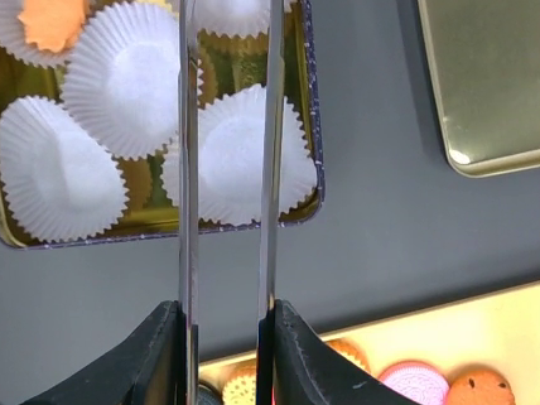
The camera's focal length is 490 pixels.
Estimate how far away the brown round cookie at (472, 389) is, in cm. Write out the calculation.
Real size ≈ 3.6 cm
Edge pixels: (449, 390), (509, 389)
Size in the image = sqrt((509 - 449)^2 + (390 - 389)^2) = 60 px
Depth = focal length * real size / size in the image = 490 * 3.6 / 60 = 29.4 cm
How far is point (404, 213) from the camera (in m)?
0.278
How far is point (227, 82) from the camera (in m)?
0.243
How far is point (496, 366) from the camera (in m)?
0.288
